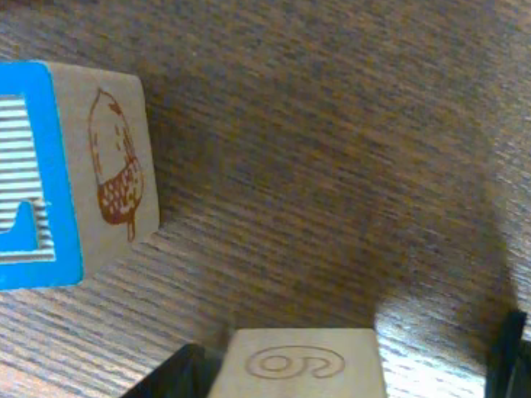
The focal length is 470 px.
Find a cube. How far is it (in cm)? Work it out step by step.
Position in the image: (15, 196)
Opposite edges: (2, 64), (16, 286)
Apparent size = sqrt((16 - 2)^2 + (286 - 64)^2) = 222 px
Actual size: about 2.9 cm
Depth = focal length * actual size / apparent size = 470 * 2.9 / 222 = 6.1 cm
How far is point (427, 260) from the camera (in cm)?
9.7
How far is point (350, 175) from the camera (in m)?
0.094
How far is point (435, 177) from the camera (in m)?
0.094
